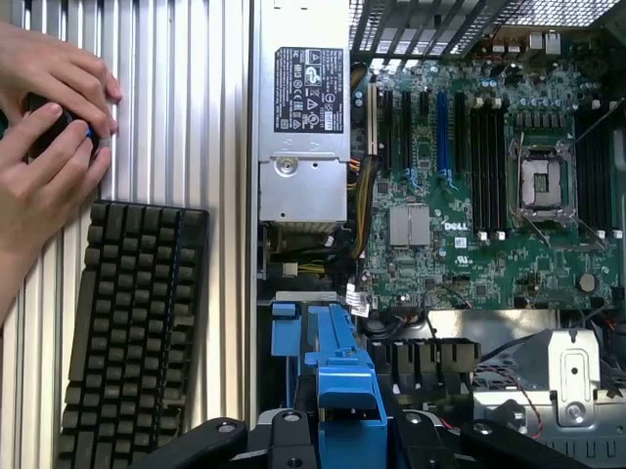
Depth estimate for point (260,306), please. Around 29.1 cm
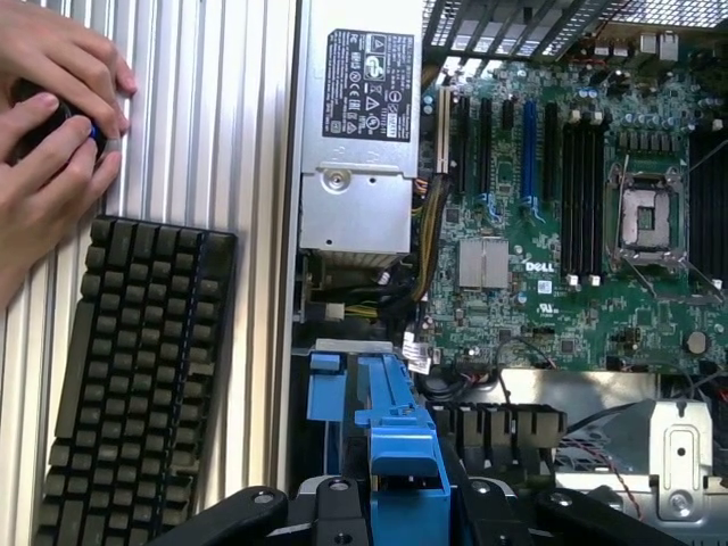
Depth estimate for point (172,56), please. Around 42.5 cm
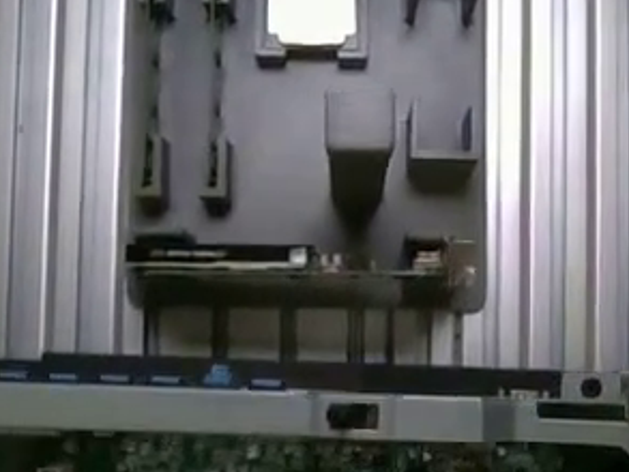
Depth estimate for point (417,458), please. Around 45.9 cm
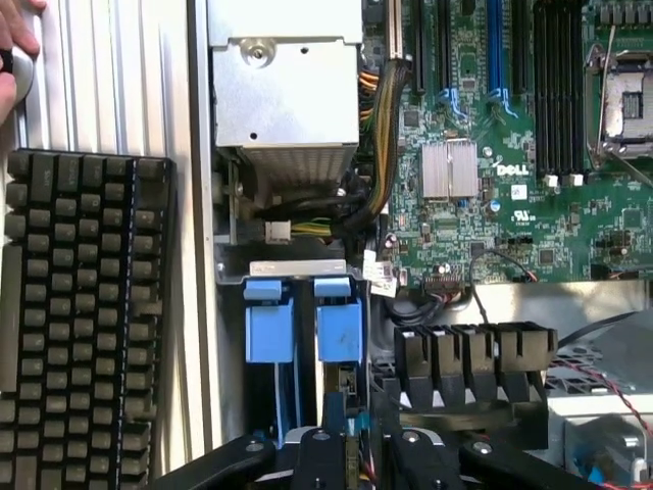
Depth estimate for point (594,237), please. Around 33.3 cm
